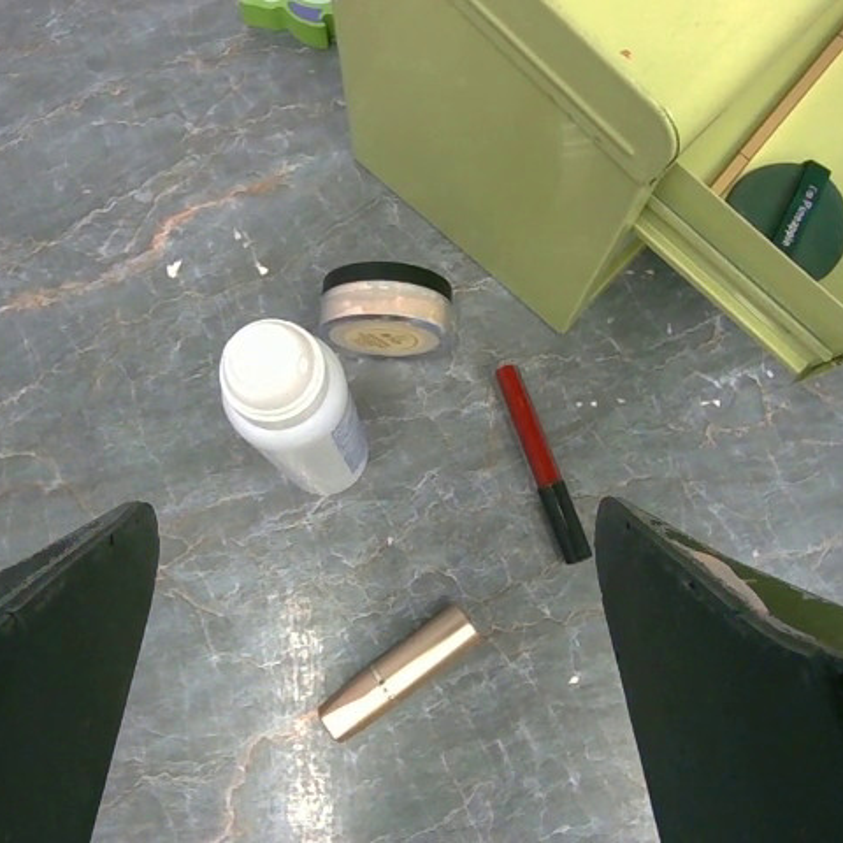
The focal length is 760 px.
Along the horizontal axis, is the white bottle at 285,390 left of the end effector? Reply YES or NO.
YES
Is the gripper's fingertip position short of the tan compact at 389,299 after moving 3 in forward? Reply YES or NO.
YES
